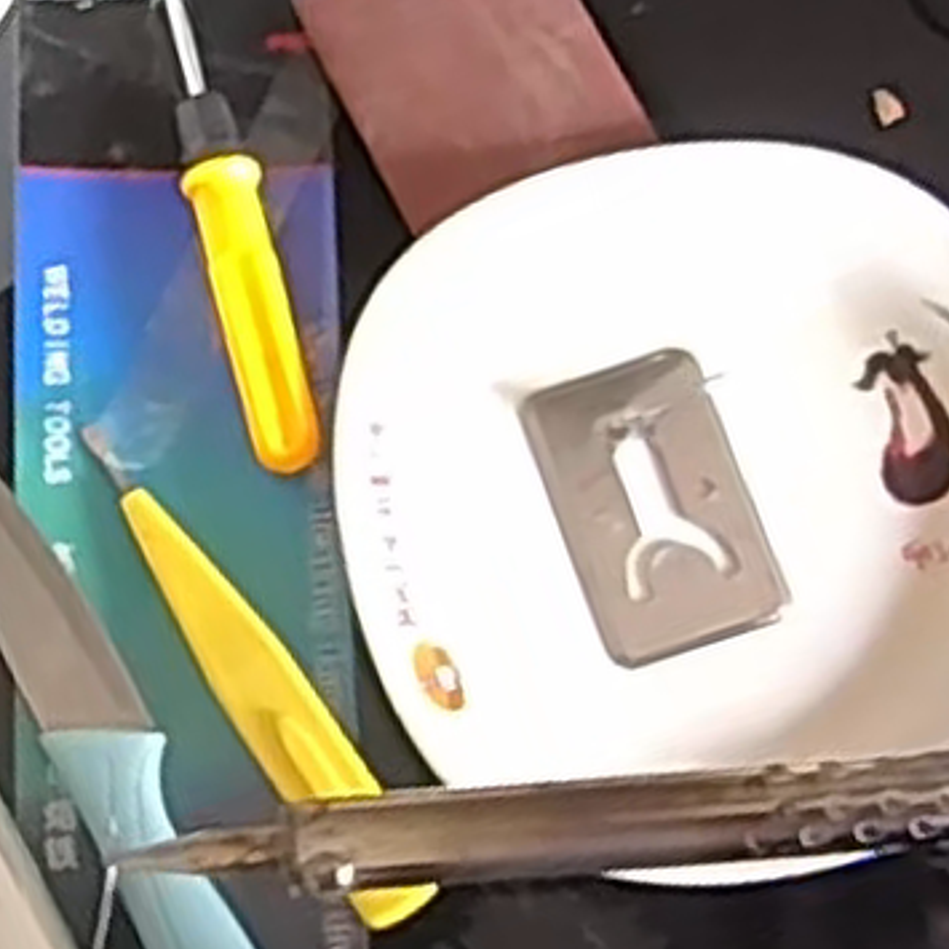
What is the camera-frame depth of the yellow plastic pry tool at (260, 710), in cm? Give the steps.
Edge pixels: (89, 428), (416, 917)
Physical size across the view ≈ 12.8 cm
Size in the image = √((416 − 89)² + (917 − 428)²) = 588 px
Focal length ≈ 1760 px
Depth = focal length × physical size / size in the image = 1760 × 12.8 / 588 = 38.3 cm
